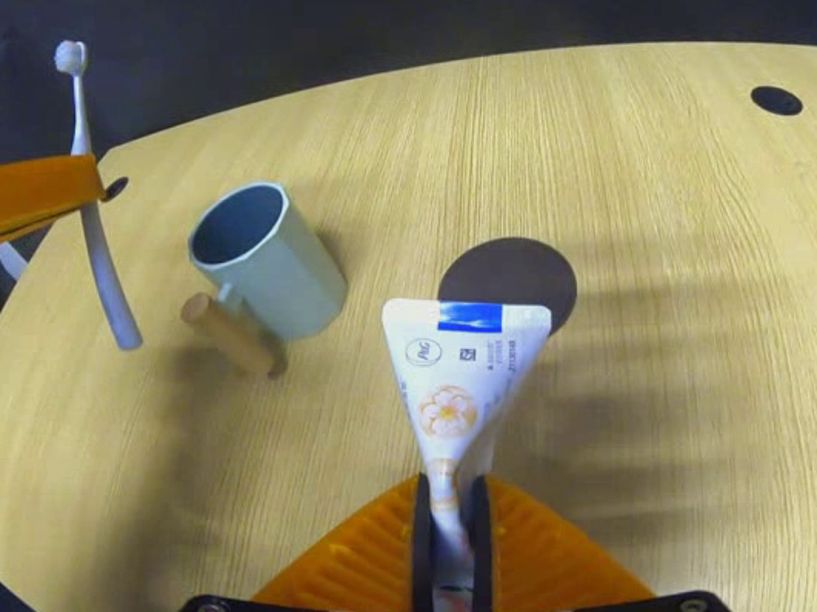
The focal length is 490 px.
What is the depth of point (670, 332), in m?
0.26
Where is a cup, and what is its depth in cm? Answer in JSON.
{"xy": [266, 259], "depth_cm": 27.5}
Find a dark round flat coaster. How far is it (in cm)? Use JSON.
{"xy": [511, 272], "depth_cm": 31.8}
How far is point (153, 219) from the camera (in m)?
0.49
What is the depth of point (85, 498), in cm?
28.0
